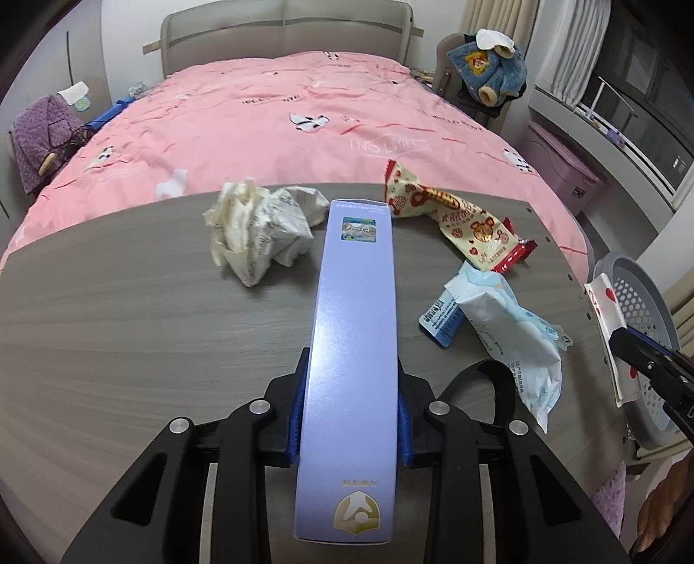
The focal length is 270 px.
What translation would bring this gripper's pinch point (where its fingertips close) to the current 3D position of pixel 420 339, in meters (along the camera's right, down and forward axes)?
(0.043, -0.009, 0.023)

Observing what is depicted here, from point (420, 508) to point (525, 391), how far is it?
85 millimetres

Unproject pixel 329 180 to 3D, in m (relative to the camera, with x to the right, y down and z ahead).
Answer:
(-0.026, -0.162, 0.348)

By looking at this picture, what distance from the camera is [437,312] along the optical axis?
158 mm

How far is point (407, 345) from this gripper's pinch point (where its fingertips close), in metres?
0.04

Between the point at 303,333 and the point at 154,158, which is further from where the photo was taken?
the point at 154,158

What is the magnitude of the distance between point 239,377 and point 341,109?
1.838 ft

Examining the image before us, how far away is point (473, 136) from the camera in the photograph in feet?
1.88

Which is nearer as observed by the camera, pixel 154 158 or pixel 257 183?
pixel 257 183

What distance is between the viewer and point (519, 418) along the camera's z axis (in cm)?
12.9

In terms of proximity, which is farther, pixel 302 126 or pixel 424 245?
pixel 302 126

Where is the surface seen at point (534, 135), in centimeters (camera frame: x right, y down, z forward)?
(138.6, -119.7, 134.8)

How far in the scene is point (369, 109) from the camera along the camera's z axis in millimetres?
454

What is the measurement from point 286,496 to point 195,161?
443 millimetres

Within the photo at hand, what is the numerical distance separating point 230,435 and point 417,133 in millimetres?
510

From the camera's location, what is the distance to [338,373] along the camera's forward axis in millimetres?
89

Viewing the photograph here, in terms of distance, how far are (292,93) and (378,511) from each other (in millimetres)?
873

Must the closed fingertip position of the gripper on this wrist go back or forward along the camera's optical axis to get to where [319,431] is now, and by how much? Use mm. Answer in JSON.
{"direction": "back", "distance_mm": 53}

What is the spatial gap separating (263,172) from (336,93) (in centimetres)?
57.0

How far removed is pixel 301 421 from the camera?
0.266ft

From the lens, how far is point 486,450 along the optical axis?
62mm

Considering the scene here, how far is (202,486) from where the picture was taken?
0.178ft

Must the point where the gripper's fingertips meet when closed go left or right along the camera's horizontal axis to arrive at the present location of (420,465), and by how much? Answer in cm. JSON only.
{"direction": "right", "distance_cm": 2.1}

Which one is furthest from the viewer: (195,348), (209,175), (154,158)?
(154,158)

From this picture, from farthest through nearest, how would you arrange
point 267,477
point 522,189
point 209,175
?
point 522,189, point 209,175, point 267,477

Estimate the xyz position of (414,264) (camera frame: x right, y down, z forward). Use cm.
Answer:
(4.6, -2.2, 18.3)

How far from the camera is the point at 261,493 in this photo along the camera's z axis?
1.95 inches
